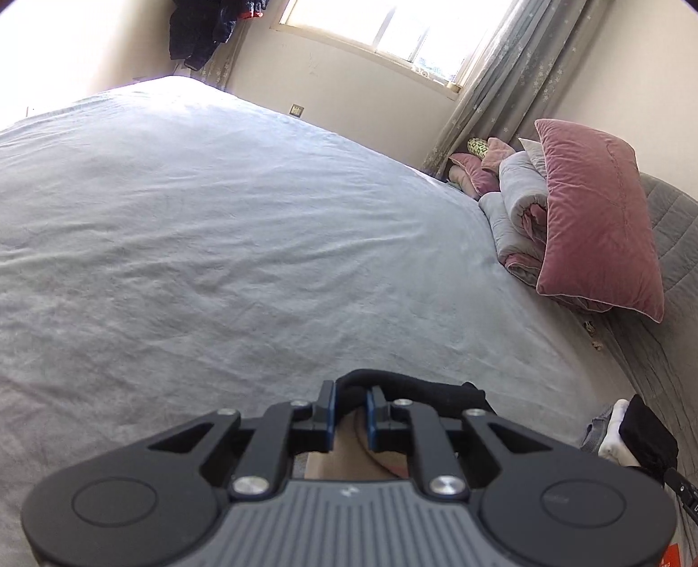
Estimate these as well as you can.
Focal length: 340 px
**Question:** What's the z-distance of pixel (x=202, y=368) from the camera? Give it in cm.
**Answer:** ~31.1 cm

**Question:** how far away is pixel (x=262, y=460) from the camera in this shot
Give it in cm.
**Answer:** ~6.6 cm

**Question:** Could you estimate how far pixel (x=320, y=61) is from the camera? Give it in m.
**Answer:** ~2.002 m

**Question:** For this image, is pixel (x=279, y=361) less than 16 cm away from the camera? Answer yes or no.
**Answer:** no

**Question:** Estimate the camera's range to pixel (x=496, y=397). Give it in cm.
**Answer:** ~46.7 cm

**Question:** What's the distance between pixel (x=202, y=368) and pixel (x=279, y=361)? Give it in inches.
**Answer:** ~3.4 in

